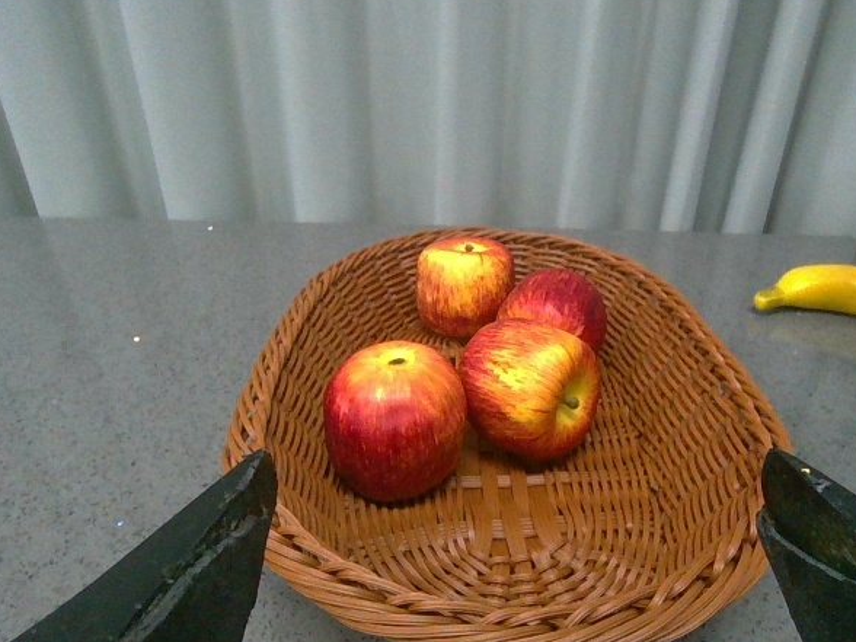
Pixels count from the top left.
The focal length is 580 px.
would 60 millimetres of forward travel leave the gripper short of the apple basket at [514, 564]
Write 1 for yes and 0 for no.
1
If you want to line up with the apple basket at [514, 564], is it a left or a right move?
Right
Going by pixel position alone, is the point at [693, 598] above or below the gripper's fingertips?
Below
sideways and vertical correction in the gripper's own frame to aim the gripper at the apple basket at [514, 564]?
Right by 16 millimetres / down by 139 millimetres
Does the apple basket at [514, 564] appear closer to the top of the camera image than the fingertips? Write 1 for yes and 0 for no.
0
